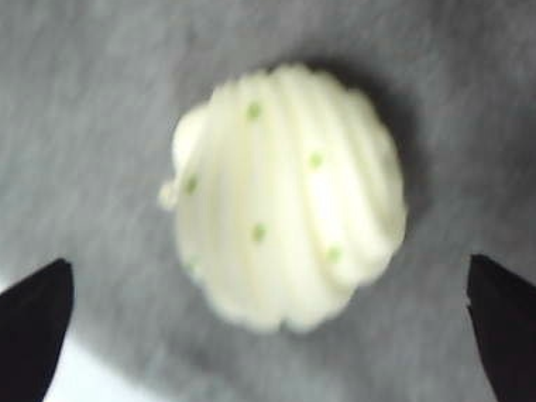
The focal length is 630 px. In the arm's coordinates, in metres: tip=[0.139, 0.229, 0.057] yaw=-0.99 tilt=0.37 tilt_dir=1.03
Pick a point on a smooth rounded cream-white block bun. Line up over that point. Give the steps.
Smooth rounded cream-white block bun: at (284, 191)
Going straight down, the gripper lands at: (283, 263)
Error right in the picture ≈ 0.000 m
Error up in the picture ≈ 0.016 m
Picture right, in the arm's axes = (cos(yaw), sin(yaw)) = (cos(-0.99), sin(-0.99)) = (0.549, -0.836)
Picture up, in the arm's axes = (-sin(yaw), cos(yaw)) = (0.836, 0.549)
Move = error right × picture right + error up × picture up = 0.000 × (0.549, -0.836) + 0.016 × (0.836, 0.549) = (0.013, 0.009) m
New position = tip + move = (0.139, 0.229) + (0.013, 0.009) = (0.152, 0.238) m
Length of the move = √(0.013² + 0.009²) = 0.016 m
Lined up before the move (within 0.02 m)? 0.016 < 0.02, so yes
